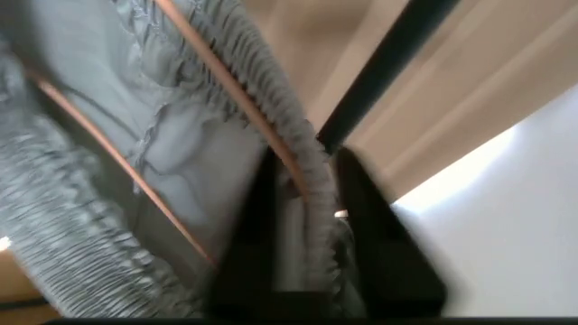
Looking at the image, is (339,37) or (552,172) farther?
(552,172)

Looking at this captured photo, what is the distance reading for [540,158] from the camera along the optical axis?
724 millimetres

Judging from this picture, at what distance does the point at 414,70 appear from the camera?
587mm

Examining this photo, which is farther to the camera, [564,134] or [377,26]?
[564,134]

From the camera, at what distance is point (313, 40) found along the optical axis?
0.45 m

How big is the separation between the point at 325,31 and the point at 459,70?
1.138 feet

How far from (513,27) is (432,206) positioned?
1.970 ft

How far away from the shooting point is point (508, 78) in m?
0.64

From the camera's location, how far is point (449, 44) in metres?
0.54

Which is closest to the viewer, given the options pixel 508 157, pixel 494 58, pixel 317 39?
pixel 317 39

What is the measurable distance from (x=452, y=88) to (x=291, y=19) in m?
0.45

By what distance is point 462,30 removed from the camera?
51.3cm

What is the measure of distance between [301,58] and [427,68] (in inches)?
11.04

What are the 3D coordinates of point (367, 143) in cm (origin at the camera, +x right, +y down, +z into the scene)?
(21.8, -5.4, 81.3)

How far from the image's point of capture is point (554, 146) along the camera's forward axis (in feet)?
2.28

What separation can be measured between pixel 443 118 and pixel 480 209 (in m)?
0.32

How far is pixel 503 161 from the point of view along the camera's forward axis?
2.581ft

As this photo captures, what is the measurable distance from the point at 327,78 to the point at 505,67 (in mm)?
386

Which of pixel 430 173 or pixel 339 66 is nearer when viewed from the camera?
pixel 339 66

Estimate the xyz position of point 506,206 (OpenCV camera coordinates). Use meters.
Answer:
(0.598, 0.117, 0.804)

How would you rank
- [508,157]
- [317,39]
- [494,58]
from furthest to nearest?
1. [508,157]
2. [494,58]
3. [317,39]

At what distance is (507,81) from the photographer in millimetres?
644

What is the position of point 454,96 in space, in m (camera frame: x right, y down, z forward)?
(0.388, -0.157, 0.684)
